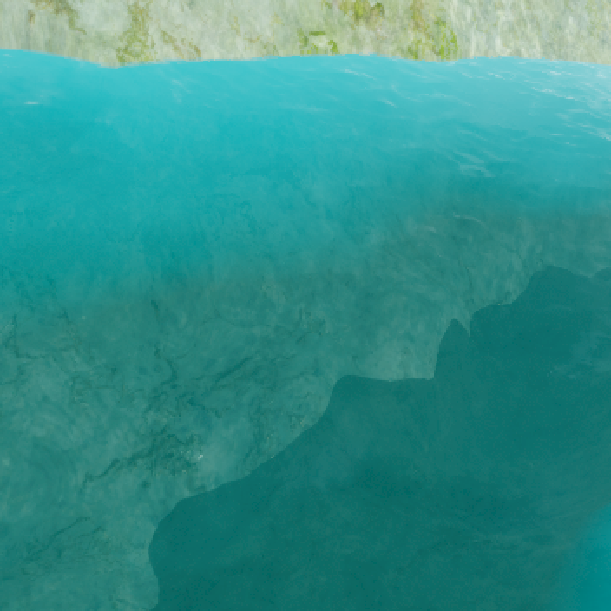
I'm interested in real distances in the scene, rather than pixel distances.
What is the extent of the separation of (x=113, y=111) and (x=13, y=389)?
26.4ft

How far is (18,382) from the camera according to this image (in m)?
14.9

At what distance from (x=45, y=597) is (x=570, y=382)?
53.1 ft

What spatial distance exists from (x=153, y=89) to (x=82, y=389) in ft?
29.1

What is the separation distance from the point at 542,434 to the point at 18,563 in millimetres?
15245

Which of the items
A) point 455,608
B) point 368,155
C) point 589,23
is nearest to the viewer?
point 455,608

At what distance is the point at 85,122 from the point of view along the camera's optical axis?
17.7 m

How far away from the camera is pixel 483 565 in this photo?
41.6ft

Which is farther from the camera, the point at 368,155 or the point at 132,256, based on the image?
the point at 368,155

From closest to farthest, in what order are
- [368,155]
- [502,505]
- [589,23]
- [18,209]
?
[18,209] < [502,505] < [368,155] < [589,23]

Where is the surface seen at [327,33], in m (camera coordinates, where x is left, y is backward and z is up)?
(-0.83, -20.42, 10.53)

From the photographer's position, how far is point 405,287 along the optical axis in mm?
18109

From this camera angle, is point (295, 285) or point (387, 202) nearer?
point (295, 285)

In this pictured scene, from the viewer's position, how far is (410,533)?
14.2 m

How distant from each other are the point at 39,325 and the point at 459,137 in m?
15.7

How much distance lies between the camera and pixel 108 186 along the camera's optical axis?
16339 millimetres

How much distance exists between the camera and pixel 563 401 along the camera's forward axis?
63.0ft

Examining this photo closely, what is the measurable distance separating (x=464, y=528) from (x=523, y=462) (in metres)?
5.00

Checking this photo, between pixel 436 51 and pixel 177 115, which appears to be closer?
pixel 177 115

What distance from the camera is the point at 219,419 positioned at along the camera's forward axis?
15.7 meters

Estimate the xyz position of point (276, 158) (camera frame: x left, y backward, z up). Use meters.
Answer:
(0.86, -17.93, 4.81)

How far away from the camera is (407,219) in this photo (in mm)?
19940

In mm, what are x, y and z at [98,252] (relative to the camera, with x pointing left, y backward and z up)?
(5292, -15738, 1529)
